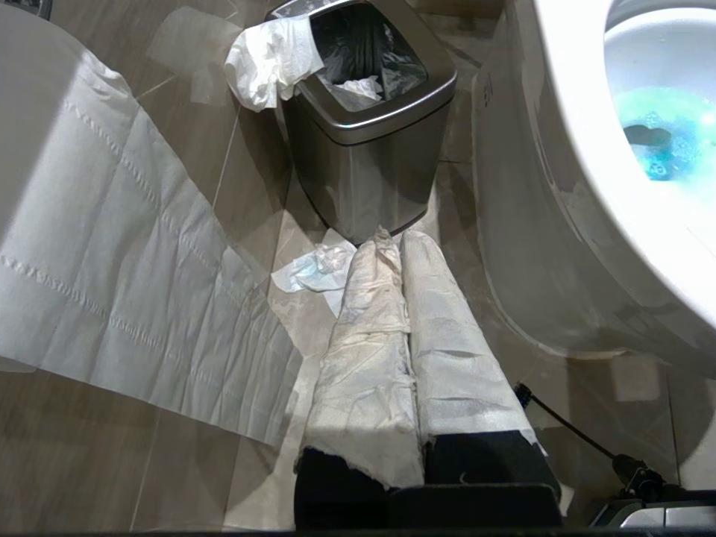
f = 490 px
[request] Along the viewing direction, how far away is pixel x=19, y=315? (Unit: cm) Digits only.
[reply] 13.8
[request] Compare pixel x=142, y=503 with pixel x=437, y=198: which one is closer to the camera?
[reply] pixel x=142, y=503
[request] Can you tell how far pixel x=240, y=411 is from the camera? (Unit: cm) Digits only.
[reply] 37.0
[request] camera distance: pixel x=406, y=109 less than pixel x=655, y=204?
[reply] no
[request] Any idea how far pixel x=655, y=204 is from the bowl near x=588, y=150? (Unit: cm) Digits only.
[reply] 6.3
